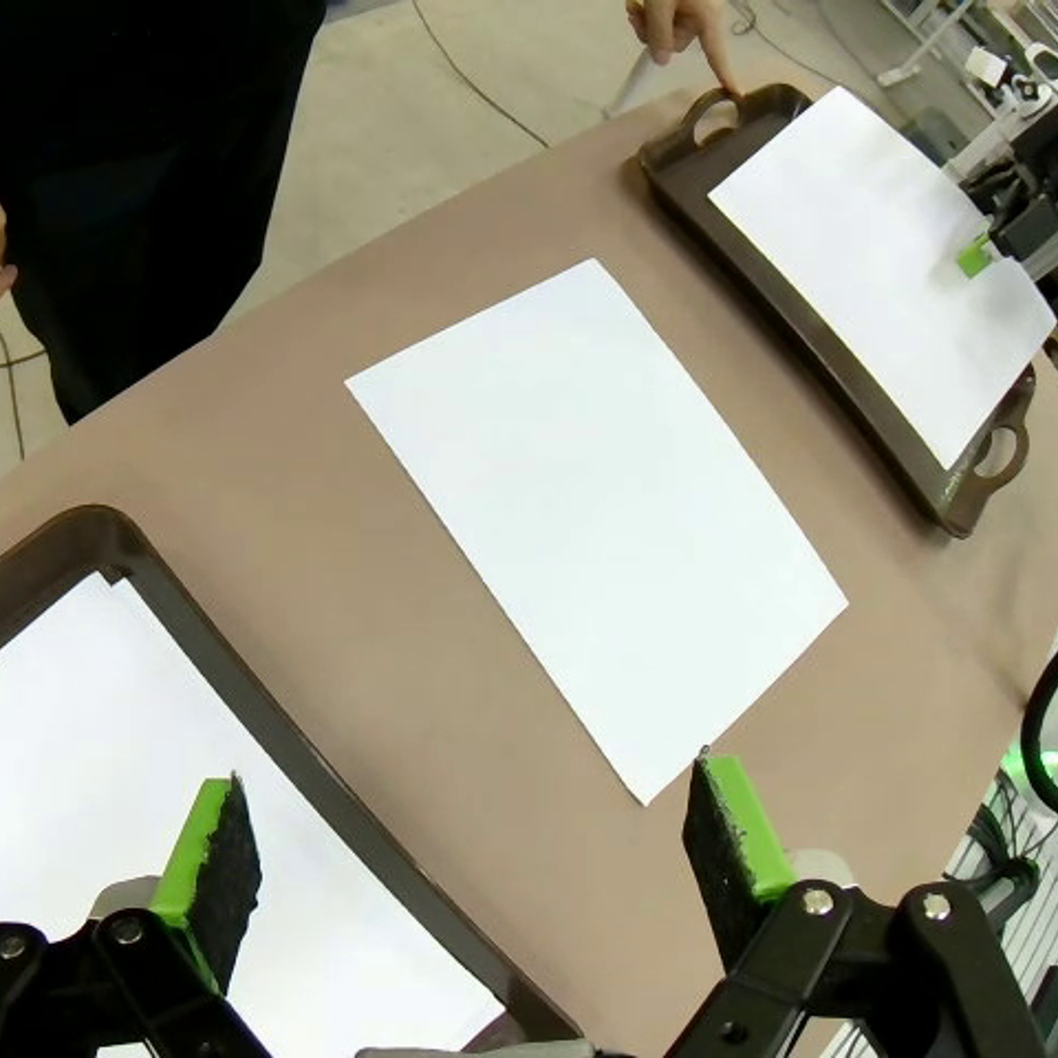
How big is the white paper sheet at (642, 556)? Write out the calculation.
True span ≈ 29.2 cm
Endpoints: (477, 318), (746, 706)
Span in the image = √((746 - 477)² + (706 - 318)²) = 472 px
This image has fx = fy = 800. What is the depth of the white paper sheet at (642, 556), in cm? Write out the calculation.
Depth = focal length · true span / span in the image = 800 · 29.2 / 472 = 49.5 cm
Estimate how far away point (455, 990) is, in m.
0.36
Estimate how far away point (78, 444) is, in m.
0.40
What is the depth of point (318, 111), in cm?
163.9
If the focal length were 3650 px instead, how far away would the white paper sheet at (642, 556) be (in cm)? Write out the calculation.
Depth = focal length · true span / span in the image = 3650 · 29.2 / 472 = 225.8 cm
